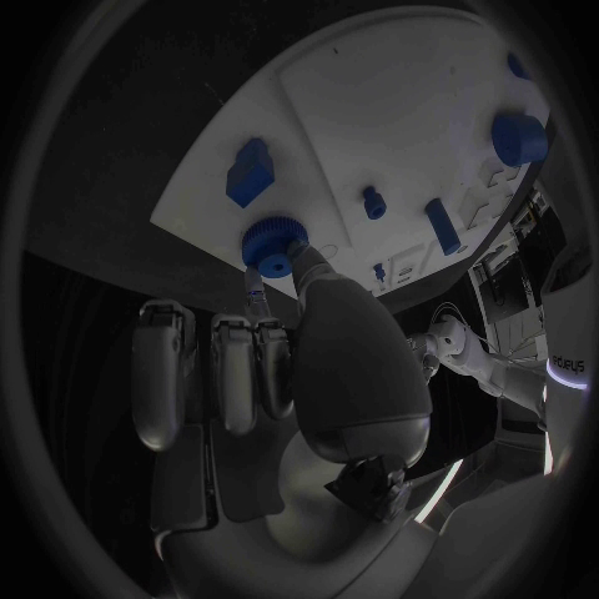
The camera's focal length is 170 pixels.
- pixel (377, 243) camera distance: 153 millimetres
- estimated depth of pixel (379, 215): 96 millimetres
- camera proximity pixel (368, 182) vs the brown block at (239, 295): not in this picture
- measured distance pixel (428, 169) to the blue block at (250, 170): 116 millimetres
